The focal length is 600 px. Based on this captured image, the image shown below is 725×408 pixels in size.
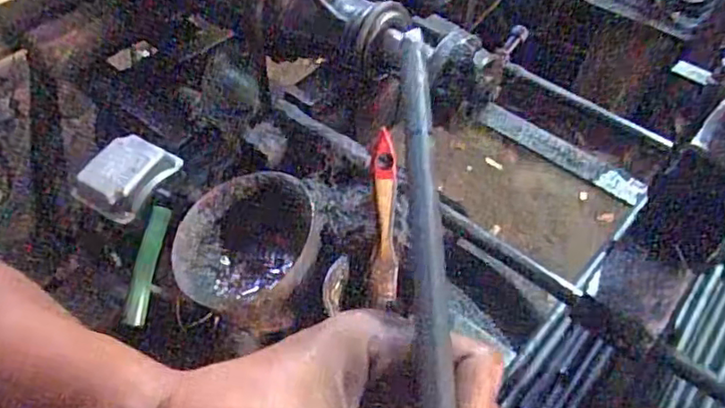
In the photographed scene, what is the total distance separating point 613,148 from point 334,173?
31.4 centimetres

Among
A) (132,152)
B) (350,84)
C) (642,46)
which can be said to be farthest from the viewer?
(350,84)

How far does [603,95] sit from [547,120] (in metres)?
0.085

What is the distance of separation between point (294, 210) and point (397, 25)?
0.205 m

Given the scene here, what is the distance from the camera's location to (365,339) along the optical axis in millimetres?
204

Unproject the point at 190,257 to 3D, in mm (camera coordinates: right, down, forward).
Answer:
(-150, 46, 520)

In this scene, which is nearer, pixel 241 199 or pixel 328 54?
pixel 241 199

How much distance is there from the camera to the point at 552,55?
0.566 m

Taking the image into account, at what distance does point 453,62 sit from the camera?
1.622 ft

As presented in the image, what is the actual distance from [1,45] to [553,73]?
2.189 feet

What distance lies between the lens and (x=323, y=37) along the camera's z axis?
2.025 ft

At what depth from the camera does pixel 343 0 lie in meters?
0.578

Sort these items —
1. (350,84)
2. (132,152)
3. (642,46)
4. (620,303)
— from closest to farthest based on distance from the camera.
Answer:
(620,303)
(642,46)
(132,152)
(350,84)

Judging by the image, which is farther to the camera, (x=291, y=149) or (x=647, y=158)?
(x=647, y=158)

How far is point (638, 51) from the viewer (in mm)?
516

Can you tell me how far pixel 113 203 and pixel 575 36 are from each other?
0.451 meters

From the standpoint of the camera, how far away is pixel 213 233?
52.7 centimetres

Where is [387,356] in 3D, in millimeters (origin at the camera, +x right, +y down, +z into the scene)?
(8, 51, 199)

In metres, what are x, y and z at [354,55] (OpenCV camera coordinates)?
(-0.008, -0.154, 0.615)

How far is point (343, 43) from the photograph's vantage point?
24.09 inches

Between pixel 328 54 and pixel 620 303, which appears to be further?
pixel 328 54

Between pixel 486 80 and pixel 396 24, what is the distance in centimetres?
11.0

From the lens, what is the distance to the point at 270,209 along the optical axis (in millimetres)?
525
